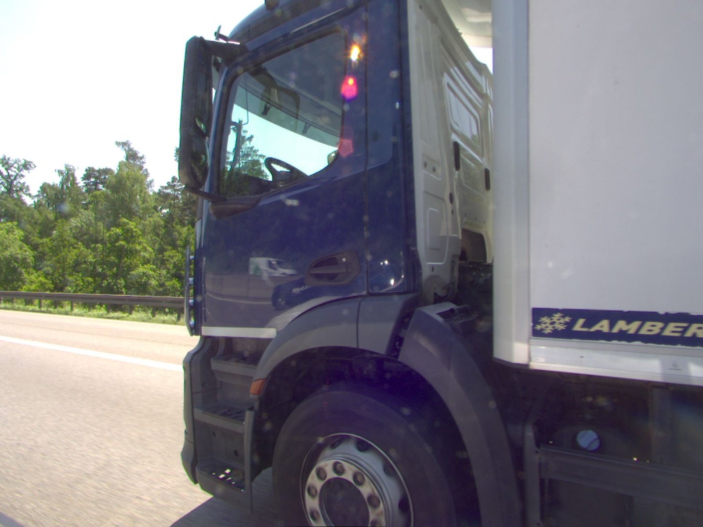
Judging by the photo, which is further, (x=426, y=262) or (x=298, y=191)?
(x=298, y=191)

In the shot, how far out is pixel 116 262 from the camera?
36504 millimetres

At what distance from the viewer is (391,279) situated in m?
1.88

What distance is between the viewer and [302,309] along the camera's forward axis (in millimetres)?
2124

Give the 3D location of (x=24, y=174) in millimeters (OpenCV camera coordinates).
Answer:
(-52150, -13660, 66697)

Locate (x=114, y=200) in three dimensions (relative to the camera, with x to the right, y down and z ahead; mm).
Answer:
(-26249, -6726, 46635)

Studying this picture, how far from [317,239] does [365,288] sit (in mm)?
345

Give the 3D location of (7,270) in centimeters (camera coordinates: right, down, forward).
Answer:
(-3142, 60, 3796)

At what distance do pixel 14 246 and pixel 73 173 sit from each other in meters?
21.0

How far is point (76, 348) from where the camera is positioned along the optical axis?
333 inches

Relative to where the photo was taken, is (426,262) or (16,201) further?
(16,201)

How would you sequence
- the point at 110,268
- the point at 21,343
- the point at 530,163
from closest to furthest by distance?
the point at 530,163, the point at 21,343, the point at 110,268

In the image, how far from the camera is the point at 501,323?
2.30 m

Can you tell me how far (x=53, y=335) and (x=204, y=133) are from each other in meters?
10.7

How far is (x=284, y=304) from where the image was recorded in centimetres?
217

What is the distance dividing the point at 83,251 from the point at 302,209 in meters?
46.1

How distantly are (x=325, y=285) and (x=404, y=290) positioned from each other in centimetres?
42

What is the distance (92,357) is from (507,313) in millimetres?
7745

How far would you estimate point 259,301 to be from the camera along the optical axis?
2.24 metres

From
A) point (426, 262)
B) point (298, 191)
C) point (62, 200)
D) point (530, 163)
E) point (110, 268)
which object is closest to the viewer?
point (530, 163)

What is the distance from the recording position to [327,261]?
6.69 feet

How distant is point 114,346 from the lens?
341 inches
